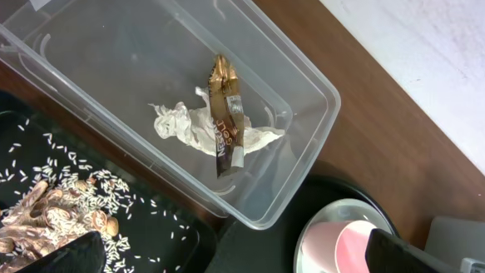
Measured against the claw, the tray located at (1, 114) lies left.
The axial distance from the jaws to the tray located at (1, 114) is 18 cm.
